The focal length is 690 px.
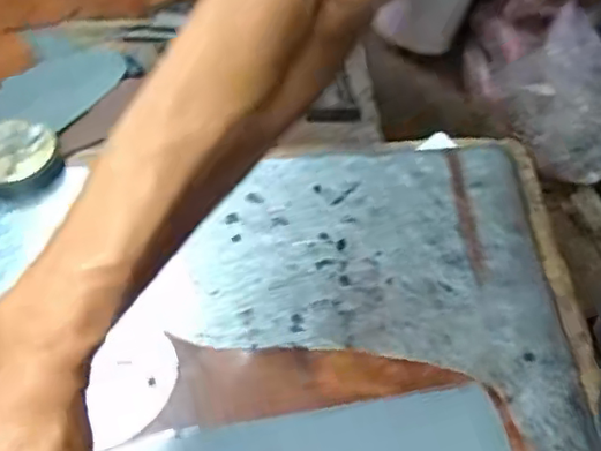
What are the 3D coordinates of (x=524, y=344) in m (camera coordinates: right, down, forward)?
(0.153, 0.082, 0.474)

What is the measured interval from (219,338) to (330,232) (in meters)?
0.128

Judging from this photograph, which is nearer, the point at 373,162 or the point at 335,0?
the point at 335,0

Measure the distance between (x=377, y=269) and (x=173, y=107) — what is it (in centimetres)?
24.1

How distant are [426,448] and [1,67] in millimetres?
581

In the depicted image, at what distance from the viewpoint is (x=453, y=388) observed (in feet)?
1.484

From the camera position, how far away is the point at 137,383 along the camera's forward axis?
46.0 centimetres

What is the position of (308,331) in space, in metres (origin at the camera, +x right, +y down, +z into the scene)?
(0.006, 0.075, 0.485)

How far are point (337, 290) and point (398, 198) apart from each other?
10.3 centimetres

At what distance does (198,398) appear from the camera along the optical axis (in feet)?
1.482

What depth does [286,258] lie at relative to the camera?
530 mm

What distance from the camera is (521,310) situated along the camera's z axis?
1.608ft

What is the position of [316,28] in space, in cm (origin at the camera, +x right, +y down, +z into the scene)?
(0.8, -9.5, 33.5)

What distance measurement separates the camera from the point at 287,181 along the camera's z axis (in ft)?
1.892

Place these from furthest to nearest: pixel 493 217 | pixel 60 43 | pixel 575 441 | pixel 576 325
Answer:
1. pixel 60 43
2. pixel 493 217
3. pixel 576 325
4. pixel 575 441

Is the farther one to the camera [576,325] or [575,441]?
[576,325]

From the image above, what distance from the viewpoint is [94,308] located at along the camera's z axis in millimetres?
311

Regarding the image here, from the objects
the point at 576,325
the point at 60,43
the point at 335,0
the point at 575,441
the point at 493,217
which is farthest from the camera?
the point at 60,43

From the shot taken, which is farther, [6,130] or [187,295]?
[6,130]

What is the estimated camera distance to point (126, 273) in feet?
1.044

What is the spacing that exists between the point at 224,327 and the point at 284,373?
5.8 cm

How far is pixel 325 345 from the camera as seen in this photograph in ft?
1.568

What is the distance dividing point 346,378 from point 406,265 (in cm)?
10.7
